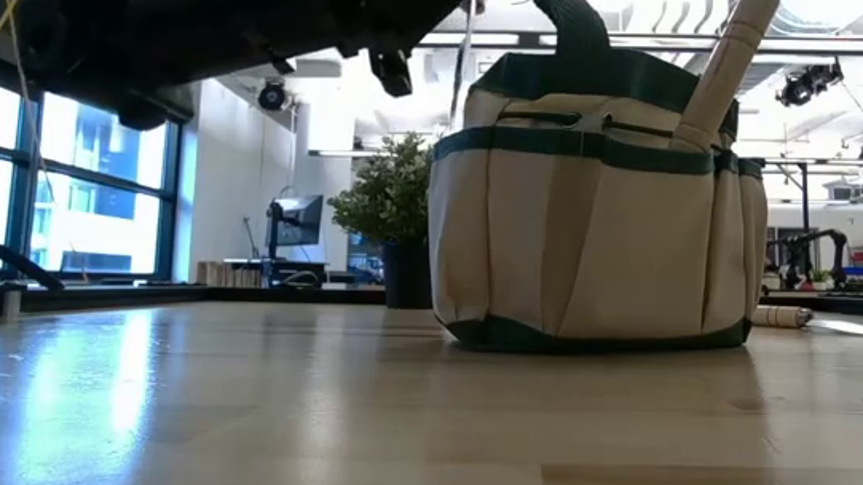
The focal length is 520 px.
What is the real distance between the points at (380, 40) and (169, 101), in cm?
12.7
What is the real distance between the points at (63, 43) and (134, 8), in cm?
4.5
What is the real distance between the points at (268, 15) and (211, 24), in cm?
3.2
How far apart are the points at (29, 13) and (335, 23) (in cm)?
17.4
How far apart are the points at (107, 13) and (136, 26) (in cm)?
3.9
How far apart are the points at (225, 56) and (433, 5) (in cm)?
12.4
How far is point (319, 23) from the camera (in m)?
0.289
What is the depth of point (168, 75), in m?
0.303
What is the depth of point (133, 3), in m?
0.286
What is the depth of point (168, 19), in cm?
28.5
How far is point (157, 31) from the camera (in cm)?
28.7
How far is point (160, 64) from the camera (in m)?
0.298
